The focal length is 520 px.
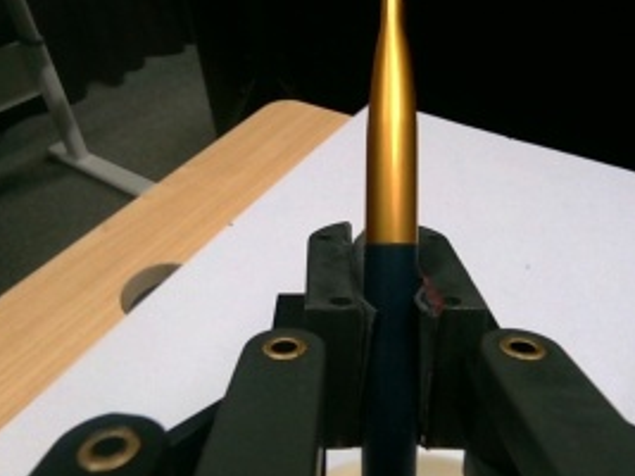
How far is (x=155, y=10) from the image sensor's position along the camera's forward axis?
6.764 ft

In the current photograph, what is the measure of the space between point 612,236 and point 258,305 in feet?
0.723

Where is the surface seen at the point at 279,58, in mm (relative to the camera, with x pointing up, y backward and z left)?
(361, -1042, 76)

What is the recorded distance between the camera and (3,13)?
1394 mm

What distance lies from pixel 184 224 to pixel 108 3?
6.085 feet

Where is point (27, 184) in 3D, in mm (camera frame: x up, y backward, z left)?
(163, -1578, 883)

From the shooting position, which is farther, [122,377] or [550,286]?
[550,286]

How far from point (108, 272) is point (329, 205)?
15.2 cm

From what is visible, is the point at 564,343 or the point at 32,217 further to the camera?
the point at 32,217

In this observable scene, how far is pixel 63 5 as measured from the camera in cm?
175.6

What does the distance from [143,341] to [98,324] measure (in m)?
0.056

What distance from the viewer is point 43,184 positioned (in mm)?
1576

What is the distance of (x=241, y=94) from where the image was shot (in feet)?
3.953

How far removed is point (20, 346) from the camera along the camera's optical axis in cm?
29.9

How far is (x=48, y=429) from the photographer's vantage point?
0.773ft

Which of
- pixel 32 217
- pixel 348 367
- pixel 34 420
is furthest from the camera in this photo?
pixel 32 217

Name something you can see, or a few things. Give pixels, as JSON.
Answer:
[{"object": "pen", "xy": [391, 196]}]

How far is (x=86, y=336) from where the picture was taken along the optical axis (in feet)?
0.993
